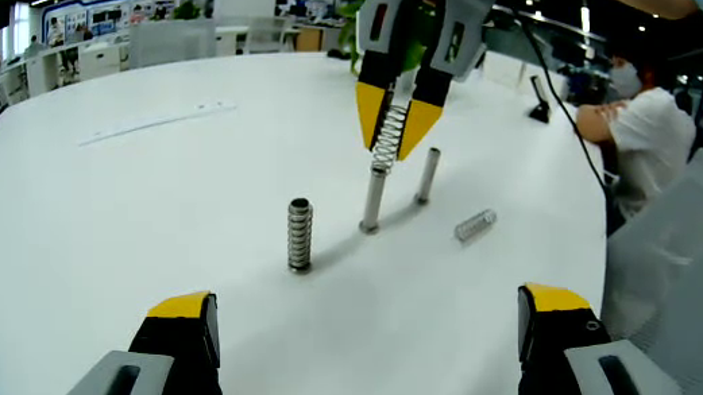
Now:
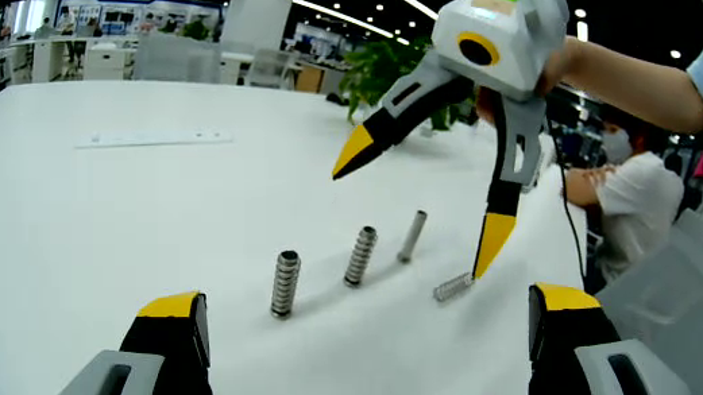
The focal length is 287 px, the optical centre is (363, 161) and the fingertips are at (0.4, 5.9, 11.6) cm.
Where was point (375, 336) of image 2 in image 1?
[397, 282]
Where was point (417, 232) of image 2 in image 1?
[432, 171]
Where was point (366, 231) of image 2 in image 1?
[376, 172]
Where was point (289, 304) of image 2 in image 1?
[306, 256]
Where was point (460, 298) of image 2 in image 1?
[482, 236]
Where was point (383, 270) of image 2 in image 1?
[400, 213]
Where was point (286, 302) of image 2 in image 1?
[303, 255]
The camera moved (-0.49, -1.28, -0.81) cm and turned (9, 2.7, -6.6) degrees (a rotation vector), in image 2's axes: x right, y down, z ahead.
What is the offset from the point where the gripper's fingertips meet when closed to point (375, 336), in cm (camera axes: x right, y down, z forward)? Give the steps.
In image 1: (397, 282)
Lens distortion: too large to triangulate
Depth by eye ~ 18.7 cm
Right of the camera ~ 0.9 cm
Down from the camera ~ 13.2 cm
Offset = (right, down, depth) - fingertips = (0.9, 13.2, 18.7) - (0.4, 5.9, 11.6) = (0.5, 7.3, 7.1) cm
Between the fingers? no
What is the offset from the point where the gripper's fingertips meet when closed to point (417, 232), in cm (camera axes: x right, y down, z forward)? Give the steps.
In image 1: (432, 171)
Lens distortion: small
With the camera's turn undone = (432, 171) rotated by (-9, -2.7, 6.6) degrees = (415, 224)
Disparity in y = 224 - 232 = -8 px, too small to triangulate
Depth by eye ~ 27.9 cm
Right of the camera ~ 5.4 cm
Down from the camera ~ 7.1 cm
Offset = (right, down, depth) - fingertips = (5.4, 7.1, 27.9) - (0.4, 5.9, 11.6) = (5.0, 1.2, 16.3) cm
Between the fingers? no
